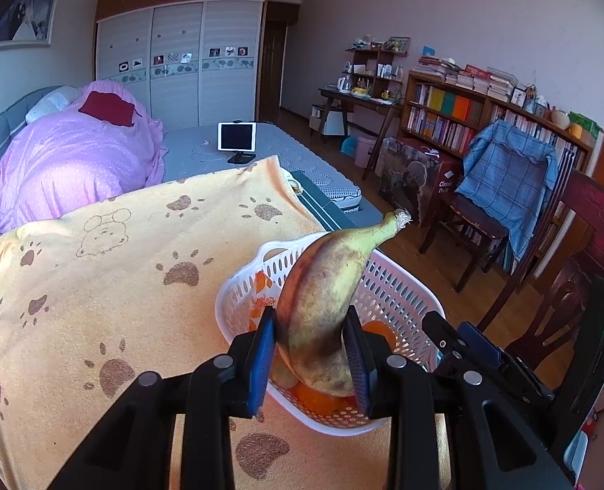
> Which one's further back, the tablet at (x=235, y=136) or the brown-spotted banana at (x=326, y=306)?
the tablet
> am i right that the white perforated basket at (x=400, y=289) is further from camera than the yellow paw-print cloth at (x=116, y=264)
no
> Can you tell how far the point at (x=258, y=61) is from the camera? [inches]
114.1 in
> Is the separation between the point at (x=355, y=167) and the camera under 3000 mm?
yes
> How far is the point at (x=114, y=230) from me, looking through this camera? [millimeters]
329 mm
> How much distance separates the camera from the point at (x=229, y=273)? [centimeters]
29.4 cm
